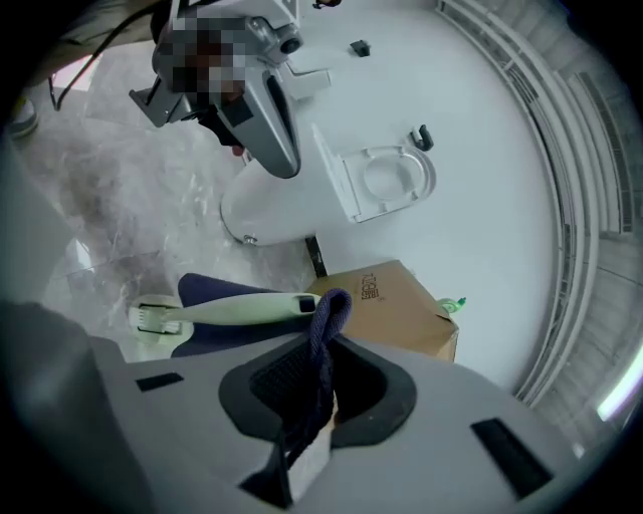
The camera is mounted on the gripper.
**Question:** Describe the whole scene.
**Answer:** The fisheye view looks onto a white toilet with its lid raised, set against a white wall and a grey marbled floor. A brown box, a pale green-handled brush and dark blue fabric are near the grey gripper in the foreground. Another grey device is at the top, partly covered by a pixelated patch.

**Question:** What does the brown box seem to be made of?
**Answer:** Cardboard

**Question:** Please tell me the depth of the cloth at (324, 342) as seen from the camera. Roughly is fine.
**Answer:** about 9 centimetres

**Question:** Tell me the distance from the viewpoint to the point at (309, 333). Roughly is fine.
**Answer:** about 10 centimetres

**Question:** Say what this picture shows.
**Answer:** A wide-angle view from a gripper shows a bathroom-like space with a white toilet, a brown box, a pale green-handled brush and some dark blue cloth.

**Question:** Along the camera's optical axis, how much farther is the point at (428, 243) than the point at (363, 175)? Roughly is fine.
**Answer:** about 26 centimetres

**Question:** What's the distance between the point at (452, 329) and the cloth at (324, 342)? Roughly is fine.
**Answer:** about 41 centimetres

